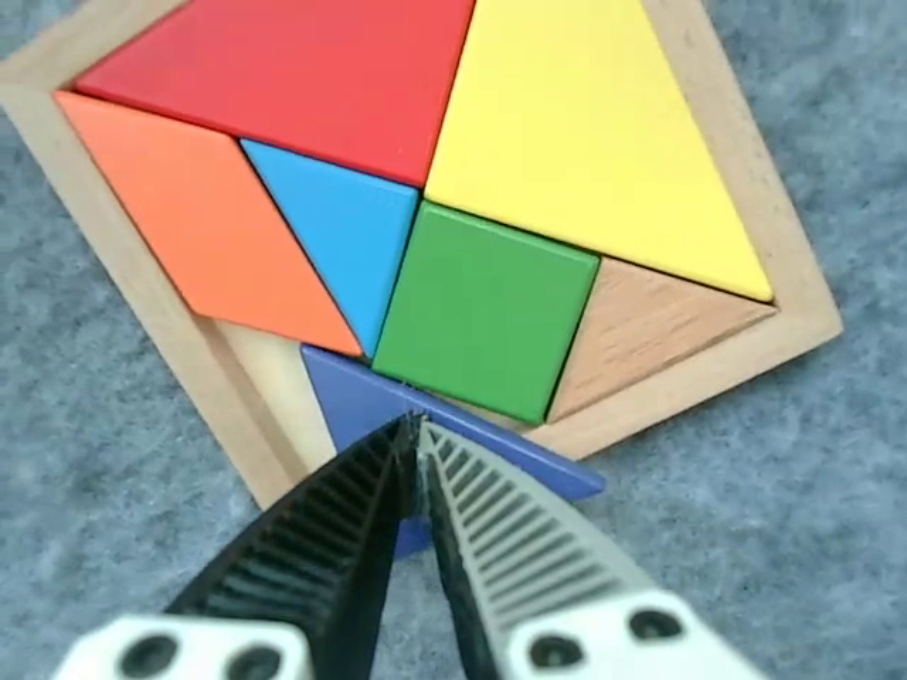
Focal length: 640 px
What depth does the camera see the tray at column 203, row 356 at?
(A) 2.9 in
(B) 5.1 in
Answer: B
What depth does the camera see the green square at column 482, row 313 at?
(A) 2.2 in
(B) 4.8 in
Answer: B
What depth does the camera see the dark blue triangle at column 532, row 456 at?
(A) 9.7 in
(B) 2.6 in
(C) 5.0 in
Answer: C
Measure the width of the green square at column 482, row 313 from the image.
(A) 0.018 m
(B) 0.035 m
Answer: B
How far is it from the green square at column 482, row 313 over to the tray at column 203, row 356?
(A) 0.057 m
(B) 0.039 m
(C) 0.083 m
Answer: A
